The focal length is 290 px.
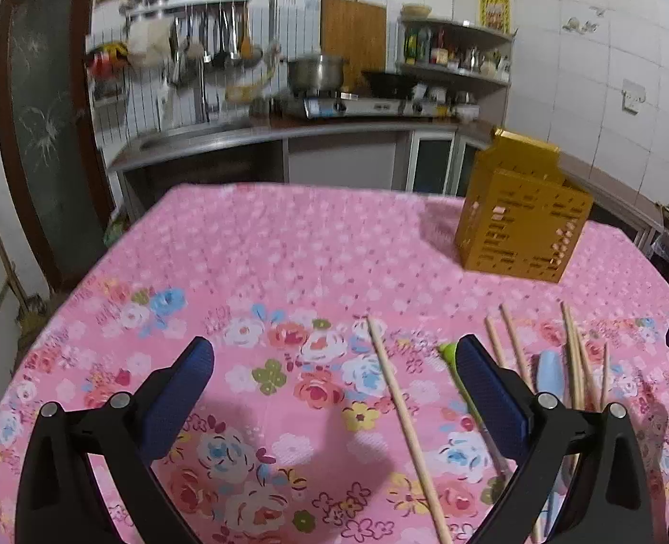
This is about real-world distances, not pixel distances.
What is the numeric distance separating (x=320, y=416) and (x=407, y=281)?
175mm

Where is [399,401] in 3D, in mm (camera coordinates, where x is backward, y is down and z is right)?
(-200, 96, 48)

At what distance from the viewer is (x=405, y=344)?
0.248 meters

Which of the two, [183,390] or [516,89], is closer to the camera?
[183,390]

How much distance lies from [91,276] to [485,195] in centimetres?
47.8

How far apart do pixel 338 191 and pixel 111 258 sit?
371 mm

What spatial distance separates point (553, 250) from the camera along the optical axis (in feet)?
0.963

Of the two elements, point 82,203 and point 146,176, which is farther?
point 82,203

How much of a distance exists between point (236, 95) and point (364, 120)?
64.9cm

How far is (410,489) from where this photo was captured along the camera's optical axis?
5.83 inches

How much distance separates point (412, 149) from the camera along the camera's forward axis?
1.223 metres

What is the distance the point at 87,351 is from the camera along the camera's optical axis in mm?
200

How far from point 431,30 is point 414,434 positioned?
1.982 metres

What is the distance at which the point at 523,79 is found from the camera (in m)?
1.239

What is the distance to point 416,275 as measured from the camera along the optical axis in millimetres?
318

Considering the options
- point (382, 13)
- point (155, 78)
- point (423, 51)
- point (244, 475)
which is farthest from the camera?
point (423, 51)

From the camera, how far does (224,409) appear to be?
0.619ft

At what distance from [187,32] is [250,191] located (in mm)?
1159

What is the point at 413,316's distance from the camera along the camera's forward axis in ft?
0.895

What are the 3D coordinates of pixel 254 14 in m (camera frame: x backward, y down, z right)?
(-0.980, -1.244, -0.393)

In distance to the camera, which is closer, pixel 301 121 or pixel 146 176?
pixel 146 176

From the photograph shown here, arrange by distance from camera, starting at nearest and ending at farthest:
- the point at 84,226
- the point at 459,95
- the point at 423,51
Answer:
the point at 84,226 < the point at 423,51 < the point at 459,95

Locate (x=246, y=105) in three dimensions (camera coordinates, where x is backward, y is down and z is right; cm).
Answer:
(-126.0, -82.6, -44.2)
